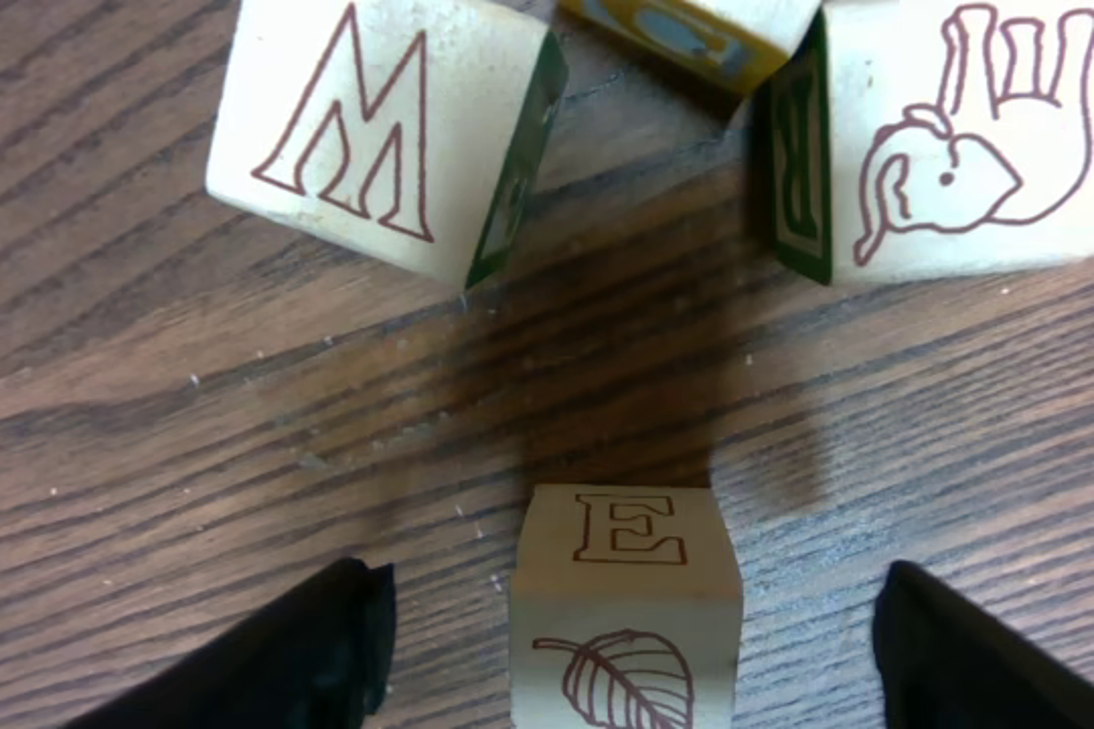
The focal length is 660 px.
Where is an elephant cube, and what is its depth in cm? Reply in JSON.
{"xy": [947, 98], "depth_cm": 6.7}
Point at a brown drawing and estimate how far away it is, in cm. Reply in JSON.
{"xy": [983, 158], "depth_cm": 6.8}
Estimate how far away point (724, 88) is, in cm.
9.5
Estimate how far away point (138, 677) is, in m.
0.123
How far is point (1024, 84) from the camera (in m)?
0.066
